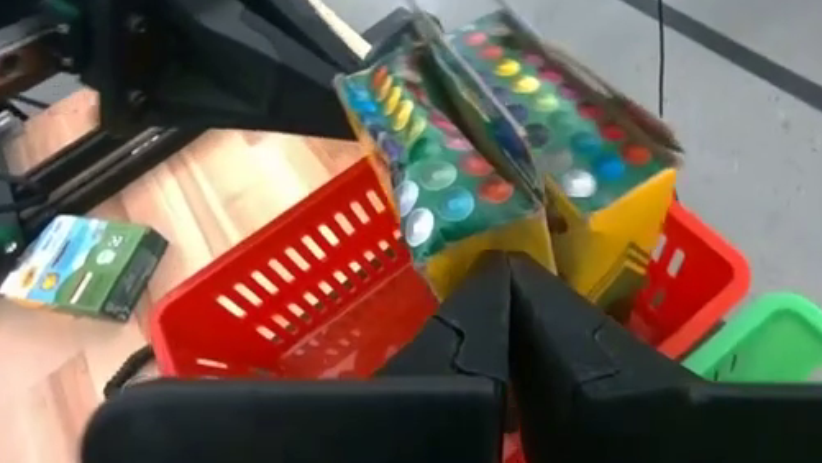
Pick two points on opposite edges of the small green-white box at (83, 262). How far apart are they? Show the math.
Physical size: about 8.0 cm
Opposite edges: (73, 314), (93, 217)
Apparent size = sqrt((93 - 73)^2 + (314 - 217)^2) = 99 px
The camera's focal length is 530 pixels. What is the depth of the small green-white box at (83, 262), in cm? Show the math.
Depth = focal length * physical size / apparent size = 530 * 8.0 / 99 = 42.8 cm
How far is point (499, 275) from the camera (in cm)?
9.2
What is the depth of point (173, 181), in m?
0.47
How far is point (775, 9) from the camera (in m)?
1.56
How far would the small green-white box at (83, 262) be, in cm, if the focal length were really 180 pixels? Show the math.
Depth = focal length * physical size / apparent size = 180 * 8.0 / 99 = 14.5 cm
